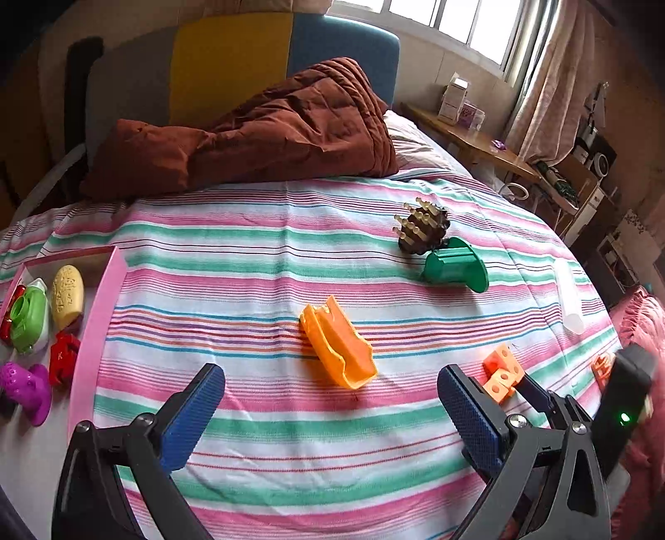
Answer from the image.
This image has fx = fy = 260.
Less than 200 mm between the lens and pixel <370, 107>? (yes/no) no
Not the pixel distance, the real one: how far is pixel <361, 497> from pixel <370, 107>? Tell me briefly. Looks like 514 mm.
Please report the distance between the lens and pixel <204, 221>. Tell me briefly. I'd say 244 mm.
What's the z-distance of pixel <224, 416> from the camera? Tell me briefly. 140 mm from the camera.
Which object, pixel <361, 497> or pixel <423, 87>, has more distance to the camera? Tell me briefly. Pixel <423, 87>, I'd say.
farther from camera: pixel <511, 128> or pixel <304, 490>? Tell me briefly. Pixel <511, 128> sits farther back.
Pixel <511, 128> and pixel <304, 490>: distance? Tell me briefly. Somewhere around 1721 mm.
